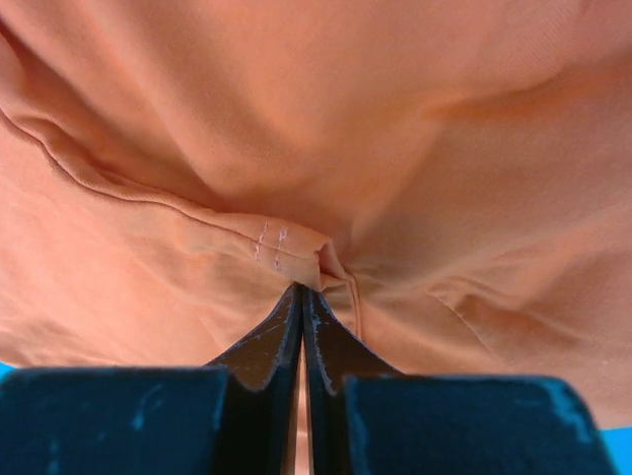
- What's the camera's distance to the spot at column 40, row 259 in centimetres?
- Close to 16.2 cm.
- Of the spot at column 253, row 322 and the spot at column 36, row 307, which lies nearer to the camera?
- That's the spot at column 253, row 322.
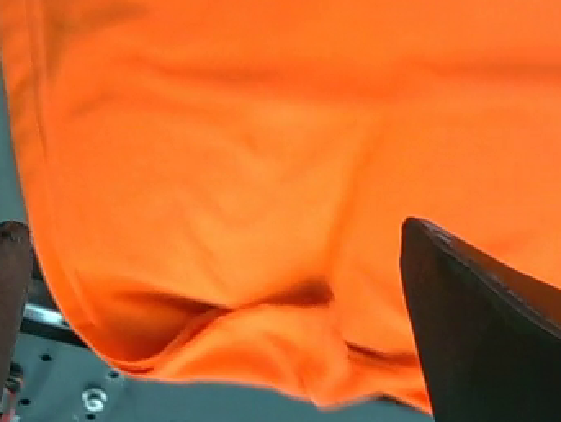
- What's the camera's distance to the spot at column 56, row 146 in centimetres?
- Close to 27.6 cm.
